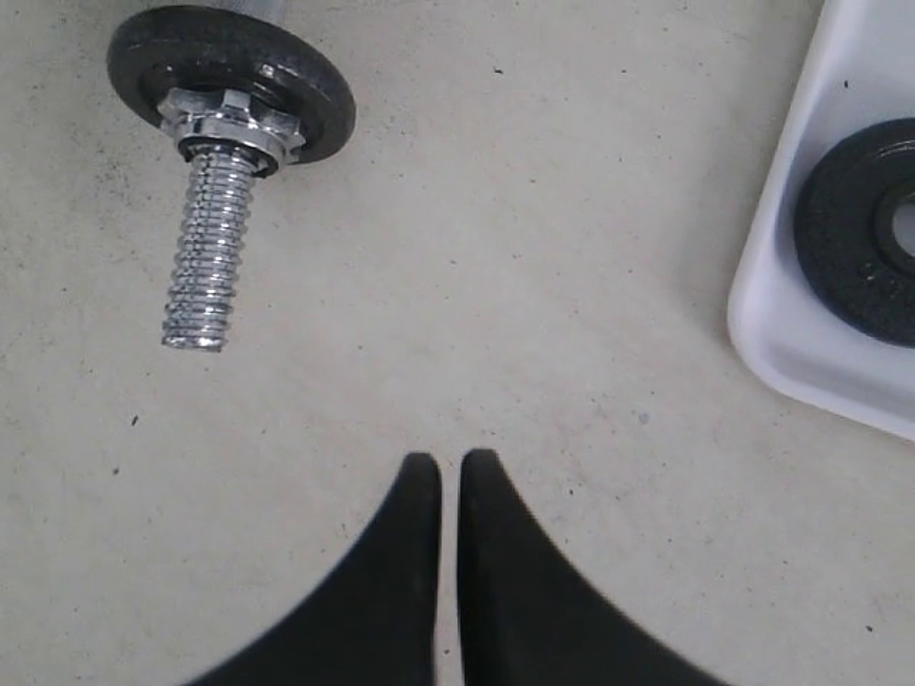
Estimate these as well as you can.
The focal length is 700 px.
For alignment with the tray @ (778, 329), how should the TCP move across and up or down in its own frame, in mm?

134 mm to the right, 35 mm down

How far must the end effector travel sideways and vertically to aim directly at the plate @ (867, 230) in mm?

165 mm to the right, 4 mm up

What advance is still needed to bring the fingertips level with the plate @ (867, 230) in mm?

170 mm

